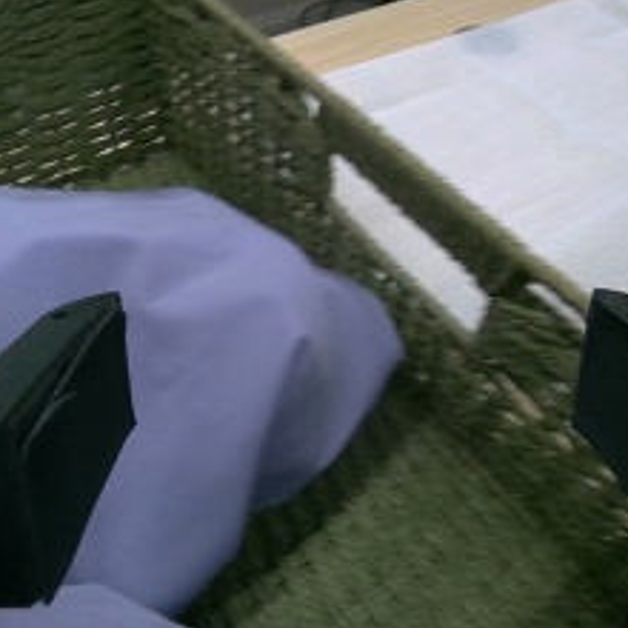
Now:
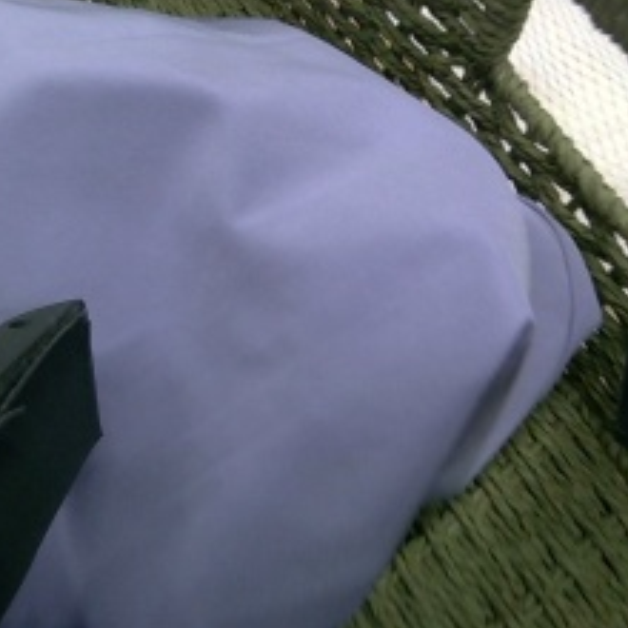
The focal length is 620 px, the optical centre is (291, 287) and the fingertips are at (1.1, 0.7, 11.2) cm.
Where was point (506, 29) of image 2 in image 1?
[322, 179]
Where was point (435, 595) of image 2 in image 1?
[334, 570]
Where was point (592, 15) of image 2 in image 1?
[358, 169]
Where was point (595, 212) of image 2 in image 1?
[396, 283]
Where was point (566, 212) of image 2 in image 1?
[382, 285]
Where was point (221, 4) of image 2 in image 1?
[164, 176]
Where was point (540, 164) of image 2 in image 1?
[363, 257]
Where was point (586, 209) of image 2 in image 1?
[392, 282]
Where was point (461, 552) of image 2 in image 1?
[352, 538]
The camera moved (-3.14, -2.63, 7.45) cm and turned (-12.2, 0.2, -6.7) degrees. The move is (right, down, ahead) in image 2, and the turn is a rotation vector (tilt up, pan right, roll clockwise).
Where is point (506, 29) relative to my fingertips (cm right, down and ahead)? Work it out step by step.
In image 1: (322, 179)
Lens distortion: small
Without the rotation = (322, 179) rotated by (12.2, -0.2, 6.7) degrees = (343, 40)
Disparity in x = 343 - 506 = -163 px
Pixels from centre = 343 - 291 = 52 px
Depth = (focal length * move right - pixels from centre * move ahead) / disparity = (620 * (-3.14) - 52 * 7.45) / (-163) = (-1946.8 - 387.4) / (-163) = -2334.2 / (-163) = 14.3 cm
Right of the camera = (x - centre x) * depth / focal length = (506 - 291) * 14.3 / 620 = 5.0 cm
Down from the camera = (y - centre y) * depth / focal length = (29 - 287) * 14.3 / 620 = -6.0 cm
From the fingertips = (right, down, depth) - fingertips = (5.0, -6.0, 14.3) - (1.1, 0.7, 11.2) = (3.9, -6.7, 3.1) cm
Would closing now pinch that exact spot? no
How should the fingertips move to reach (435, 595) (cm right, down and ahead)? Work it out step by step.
In image 1: (334, 570)
Lens distortion: small
Without the rotation = (334, 570) rotated by (12.2, -0.2, 6.7) degrees = (305, 425)
Disparity in y = 425 - 595 = -170 px
Pixels from centre = 425 - 287 = 138 px
Depth = (focal length * move down - pixels from centre * move ahead) / disparity = (620 * (-2.63) - 138 * 7.45) / (-170) = (-1630.6 - 1028.1) / (-170) = -2658.7 / (-170) = 15.6 cm
Right of the camera = (x - centre x) * depth / focal length = (435 - 291) * 15.6 / 620 = 3.6 cm
Down from the camera = (y - centre y) * depth / focal length = (595 - 287) * 15.6 / 620 = 7.7 cm
From the fingertips = (right, down, depth) - fingertips = (3.6, 7.7, 15.6) - (1.1, 0.7, 11.2) = (2.5, 7.0, 4.4) cm
Would closing now pinch that exact spot? no
